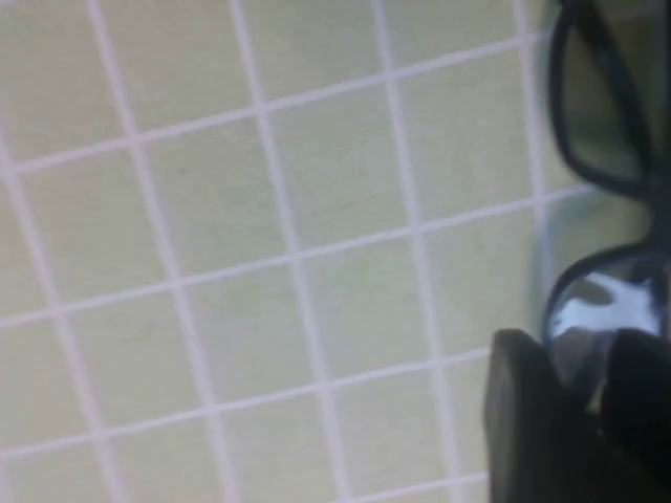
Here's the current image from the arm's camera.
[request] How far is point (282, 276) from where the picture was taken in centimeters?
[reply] 22.1 centimetres.
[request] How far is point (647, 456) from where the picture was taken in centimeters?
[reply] 10.2 centimetres.
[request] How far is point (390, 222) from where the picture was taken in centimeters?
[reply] 21.6 centimetres.
